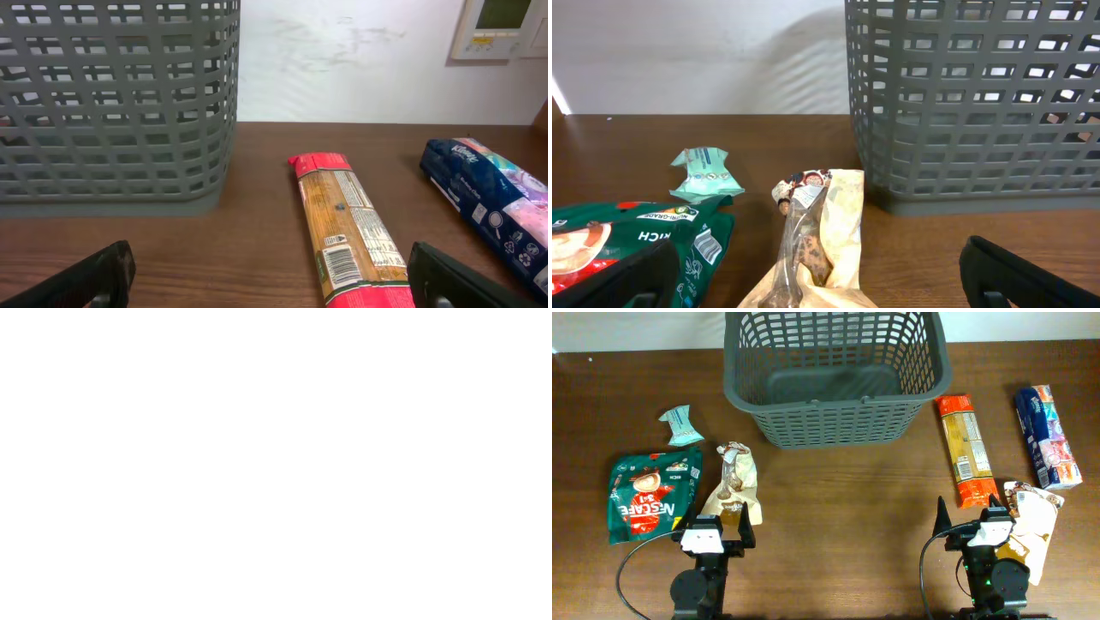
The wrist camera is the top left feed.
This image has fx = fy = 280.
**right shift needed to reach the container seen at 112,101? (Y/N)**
N.

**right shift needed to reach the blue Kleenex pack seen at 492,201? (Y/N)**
Y.

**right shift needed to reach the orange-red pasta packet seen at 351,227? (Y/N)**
Y.

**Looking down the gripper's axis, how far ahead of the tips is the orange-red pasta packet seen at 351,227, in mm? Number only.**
166

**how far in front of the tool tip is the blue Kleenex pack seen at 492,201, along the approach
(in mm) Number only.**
191

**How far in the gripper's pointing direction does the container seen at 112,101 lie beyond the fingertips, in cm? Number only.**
18.3

